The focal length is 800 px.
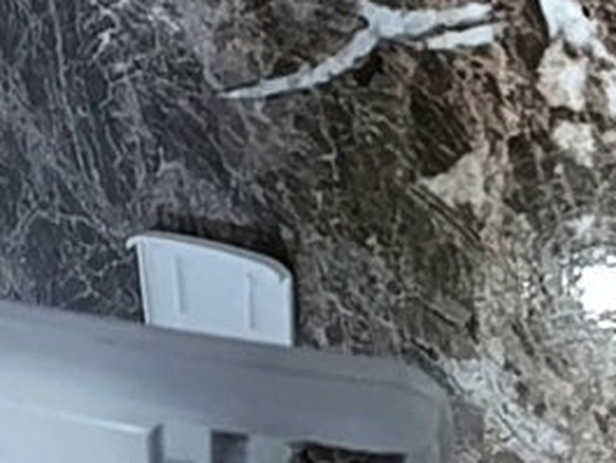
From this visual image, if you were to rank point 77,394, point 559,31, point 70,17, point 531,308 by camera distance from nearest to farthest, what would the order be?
point 77,394
point 559,31
point 531,308
point 70,17

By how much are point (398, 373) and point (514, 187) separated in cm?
9.7

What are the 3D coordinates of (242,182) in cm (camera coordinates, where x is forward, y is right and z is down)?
(20.7, -1.7, -1.3)

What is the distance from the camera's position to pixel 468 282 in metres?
0.19

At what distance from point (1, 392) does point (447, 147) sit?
0.395ft

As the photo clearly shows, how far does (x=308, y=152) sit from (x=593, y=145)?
6.9cm

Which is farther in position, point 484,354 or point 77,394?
point 484,354

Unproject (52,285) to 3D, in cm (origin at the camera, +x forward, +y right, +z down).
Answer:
(25.8, -8.5, 1.9)

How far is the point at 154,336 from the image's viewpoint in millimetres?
89

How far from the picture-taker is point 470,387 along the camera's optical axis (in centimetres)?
20.2

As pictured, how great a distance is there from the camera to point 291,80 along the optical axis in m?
0.19

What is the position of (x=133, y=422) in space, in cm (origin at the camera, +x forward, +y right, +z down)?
(8.5, -1.9, 2.1)

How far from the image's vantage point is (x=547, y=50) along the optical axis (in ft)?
0.52

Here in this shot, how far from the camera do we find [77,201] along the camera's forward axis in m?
0.24

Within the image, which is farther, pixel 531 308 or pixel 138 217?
pixel 138 217

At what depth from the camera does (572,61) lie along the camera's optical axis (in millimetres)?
158

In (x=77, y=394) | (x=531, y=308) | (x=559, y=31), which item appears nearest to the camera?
(x=77, y=394)

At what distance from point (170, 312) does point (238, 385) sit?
0.504ft

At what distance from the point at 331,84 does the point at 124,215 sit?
8.1 centimetres

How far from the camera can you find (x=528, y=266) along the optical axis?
7.14 inches

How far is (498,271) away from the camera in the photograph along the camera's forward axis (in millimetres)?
185

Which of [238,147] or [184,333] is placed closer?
[184,333]

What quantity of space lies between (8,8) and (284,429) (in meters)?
0.18
